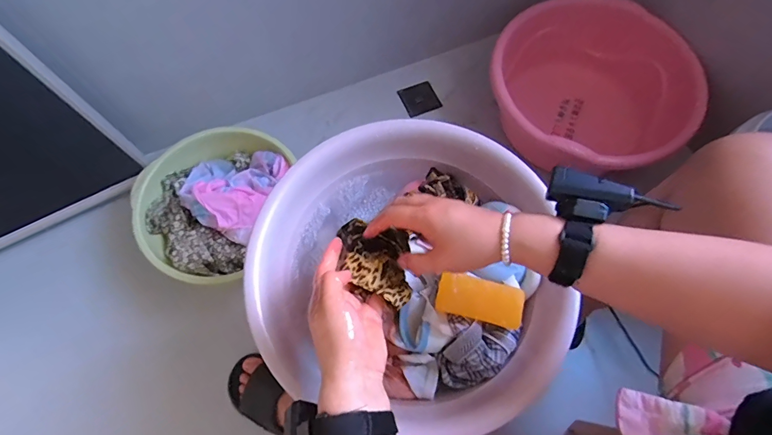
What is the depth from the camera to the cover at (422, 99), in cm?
114.0
